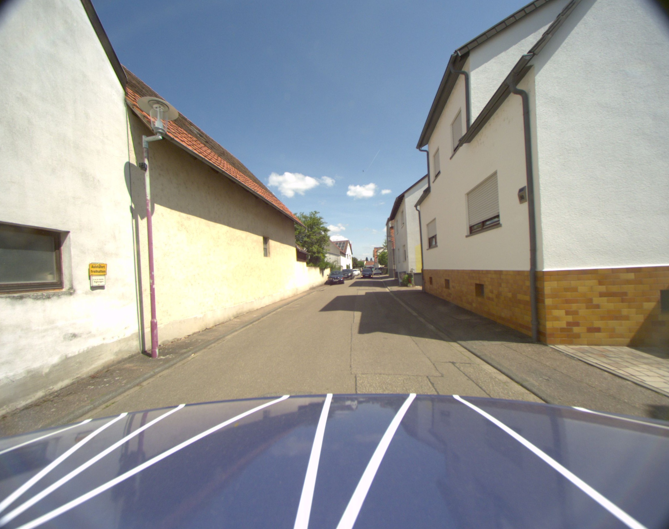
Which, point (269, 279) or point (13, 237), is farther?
point (269, 279)

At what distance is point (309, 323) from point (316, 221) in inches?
717

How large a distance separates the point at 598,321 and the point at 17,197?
346 inches

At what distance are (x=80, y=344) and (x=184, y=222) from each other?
360 cm

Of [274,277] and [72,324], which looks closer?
[72,324]

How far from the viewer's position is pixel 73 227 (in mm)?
3849

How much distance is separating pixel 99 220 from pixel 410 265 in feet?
57.8

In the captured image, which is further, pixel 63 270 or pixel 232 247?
pixel 232 247

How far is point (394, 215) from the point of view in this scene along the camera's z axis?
25.3 m

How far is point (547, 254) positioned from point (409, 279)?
14.2m

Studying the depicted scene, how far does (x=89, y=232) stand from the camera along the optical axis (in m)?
4.08

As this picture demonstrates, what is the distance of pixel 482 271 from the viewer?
680 centimetres

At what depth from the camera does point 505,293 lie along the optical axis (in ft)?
18.4

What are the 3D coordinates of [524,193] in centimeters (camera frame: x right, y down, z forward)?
(364, -135, 484)

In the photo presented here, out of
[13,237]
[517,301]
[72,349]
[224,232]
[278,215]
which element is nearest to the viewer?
[13,237]

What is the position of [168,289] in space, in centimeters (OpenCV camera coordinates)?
(-399, 60, 579)

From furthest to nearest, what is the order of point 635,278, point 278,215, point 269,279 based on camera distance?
point 278,215
point 269,279
point 635,278

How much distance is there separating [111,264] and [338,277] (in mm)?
21587

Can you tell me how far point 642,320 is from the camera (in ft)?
13.4

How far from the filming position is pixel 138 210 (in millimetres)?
5181

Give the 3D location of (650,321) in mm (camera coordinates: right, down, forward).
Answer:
(5058, 916, 4024)

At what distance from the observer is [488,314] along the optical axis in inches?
253

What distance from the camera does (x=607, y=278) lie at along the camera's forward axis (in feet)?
13.6
